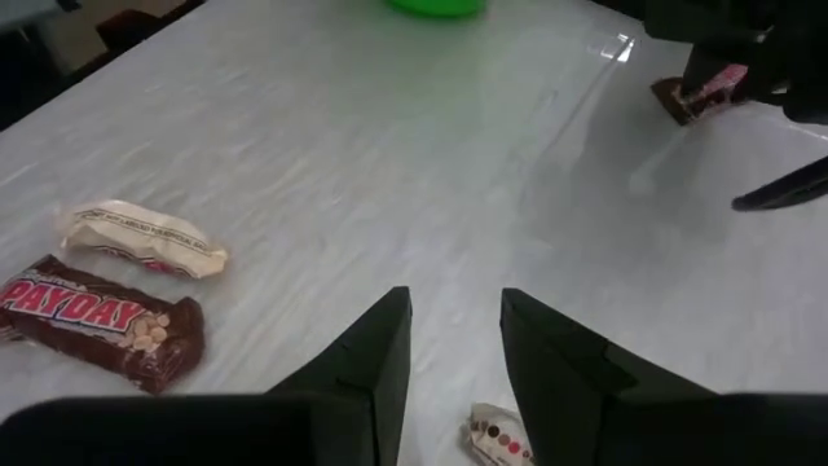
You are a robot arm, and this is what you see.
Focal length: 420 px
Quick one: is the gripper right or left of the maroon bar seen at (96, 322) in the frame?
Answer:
right
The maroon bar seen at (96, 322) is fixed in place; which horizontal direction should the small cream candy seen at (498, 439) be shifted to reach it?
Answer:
left
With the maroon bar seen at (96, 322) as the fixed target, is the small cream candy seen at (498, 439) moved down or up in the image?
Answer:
up
